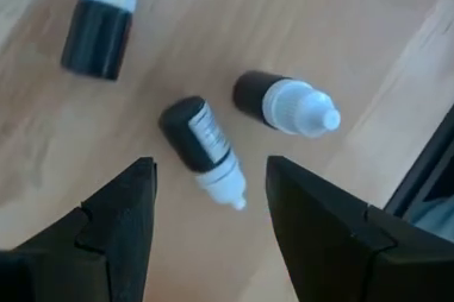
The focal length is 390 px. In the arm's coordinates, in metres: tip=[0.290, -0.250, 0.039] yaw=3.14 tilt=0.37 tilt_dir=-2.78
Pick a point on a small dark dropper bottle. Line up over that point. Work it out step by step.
Small dark dropper bottle: pixel (101, 20)
Where the gripper would land: (174, 140)
Gap right in the image ≈ -0.024 m
Gap up in the image ≈ 0.042 m
Image right, in the arm's axes = (cos(yaw), sin(yaw)) = (cos(3.14), sin(3.14)) = (-1.000, 0.002)
Image up, in the arm's axes = (-sin(yaw), cos(yaw)) = (-0.002, -1.000)
Move = gap right × image right + gap up × image up = -0.024 × (-1.000, 0.002) + 0.042 × (-0.002, -1.000) = (0.024, -0.042) m
Goal = tip + move = (0.290, -0.250) + (0.024, -0.042) = (0.314, -0.292) m
Distance to move = √(0.024² + (-0.042)²) = 0.048 m
Lined up already (within 0.02 m)? 0.048 ≥ 0.02, so no
